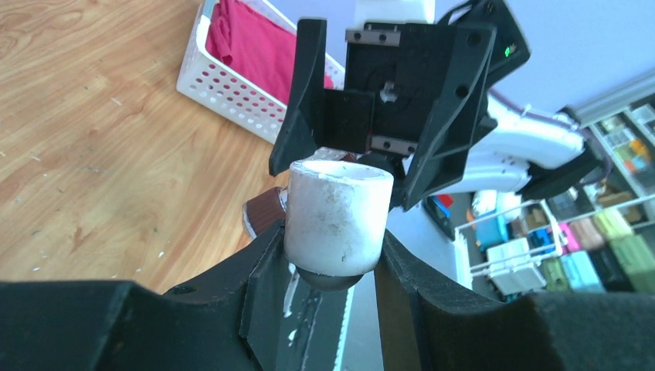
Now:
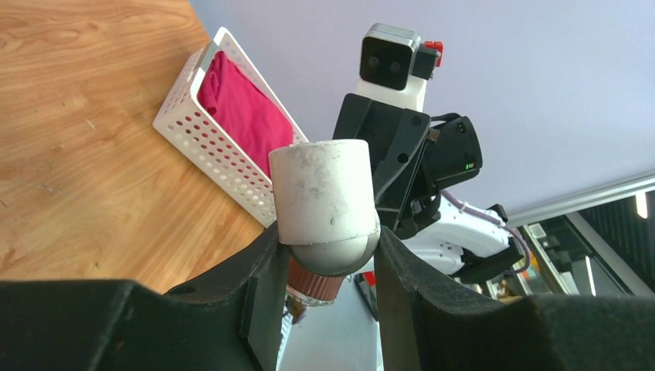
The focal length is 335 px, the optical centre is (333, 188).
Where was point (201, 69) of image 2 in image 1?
[205, 17]
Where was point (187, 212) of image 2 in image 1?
[231, 167]
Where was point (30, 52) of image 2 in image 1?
[42, 43]
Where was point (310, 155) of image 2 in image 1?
moved
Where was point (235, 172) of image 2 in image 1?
[269, 118]
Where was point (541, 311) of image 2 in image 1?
on the gripper
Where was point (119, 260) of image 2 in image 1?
[175, 223]
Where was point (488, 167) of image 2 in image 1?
[562, 48]
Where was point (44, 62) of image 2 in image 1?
[57, 51]
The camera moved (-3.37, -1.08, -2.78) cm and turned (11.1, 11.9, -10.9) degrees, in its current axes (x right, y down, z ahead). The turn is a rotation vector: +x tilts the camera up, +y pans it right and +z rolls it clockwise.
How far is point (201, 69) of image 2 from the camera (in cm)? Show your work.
In image 1: (205, 17)
Lens distortion: small
Corrected for the turn = (205, 17) rotated by (-11.1, -11.9, 10.9) degrees = (164, 53)
Disparity in x = 164 - 201 = -37 px
Pixels from centre = 164 - 333 = -169 px
Depth = (focal length * move right - pixels from centre * move ahead) / disparity = (335 * (-3.37) - (-169) * (-2.78)) / (-37) = (-1128.95 - 469.82) / (-37) = -1598.77 / (-37) = 43.2 cm
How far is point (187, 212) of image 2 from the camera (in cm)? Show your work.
In image 1: (231, 167)
Lens distortion: small
Corrected for the turn = (231, 167) rotated by (-11.1, -11.9, 10.9) degrees = (149, 205)
Disparity in x = 149 - 187 = -38 px
Pixels from centre = 149 - 333 = -184 px
Depth = (focal length * move right - pixels from centre * move ahead) / disparity = (335 * (-3.37) - (-184) * (-2.78)) / (-38) = (-1128.95 - 511.52) / (-38) = -1640.47 / (-38) = 43.2 cm
